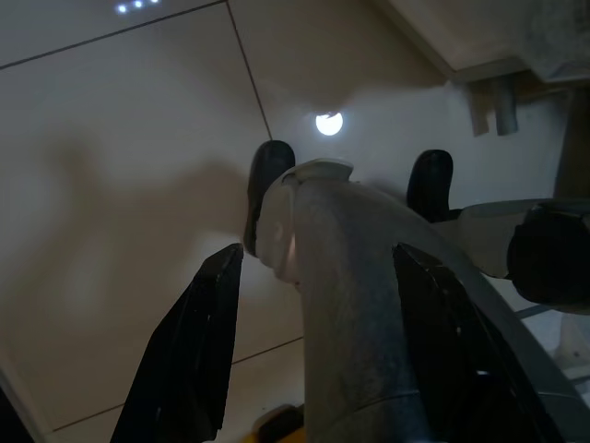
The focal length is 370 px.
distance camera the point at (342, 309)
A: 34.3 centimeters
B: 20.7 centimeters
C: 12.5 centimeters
C
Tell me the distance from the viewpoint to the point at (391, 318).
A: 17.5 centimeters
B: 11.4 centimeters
B
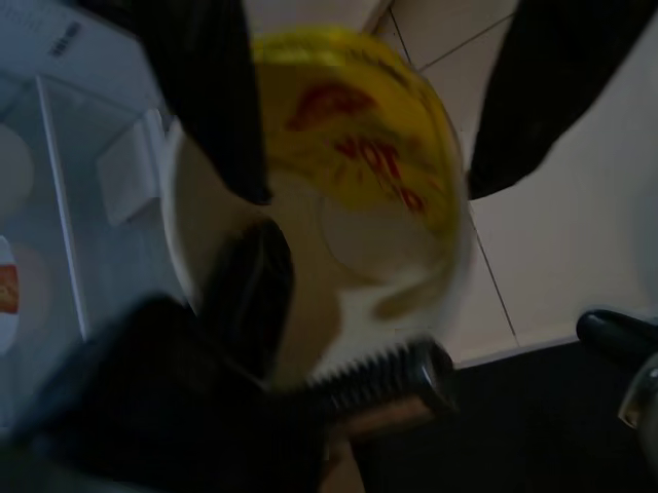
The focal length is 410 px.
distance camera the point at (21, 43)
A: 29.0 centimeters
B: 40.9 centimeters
B
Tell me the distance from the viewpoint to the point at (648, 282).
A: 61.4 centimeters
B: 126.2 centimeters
A
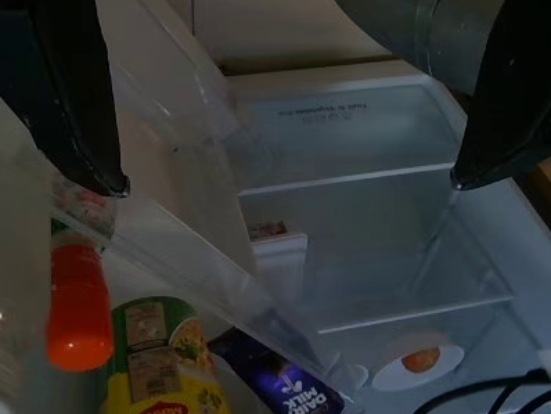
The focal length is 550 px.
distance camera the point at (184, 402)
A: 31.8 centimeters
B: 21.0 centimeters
A
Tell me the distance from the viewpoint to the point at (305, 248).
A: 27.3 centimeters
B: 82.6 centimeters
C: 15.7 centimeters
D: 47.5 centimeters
B
